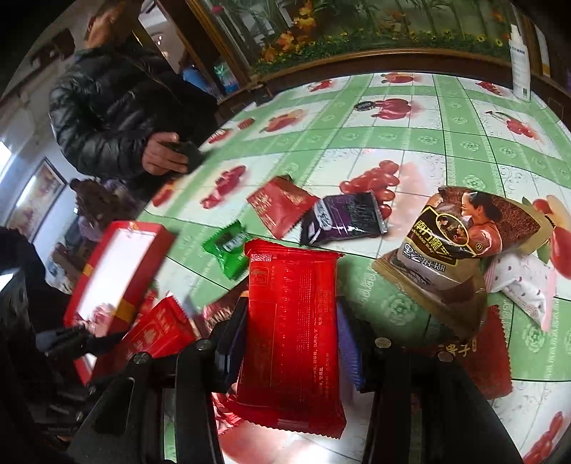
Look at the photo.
The depth offset of the spot at pixel (223, 302) relative to the spot at pixel (462, 197) is 6.6 cm.
The distance of the spot at pixel (462, 197) from the spot at pixel (352, 270) is about 8.8 cm.
The spot at pixel (303, 111) lies at a distance from the spot at pixel (425, 180) of about 29.7 cm.
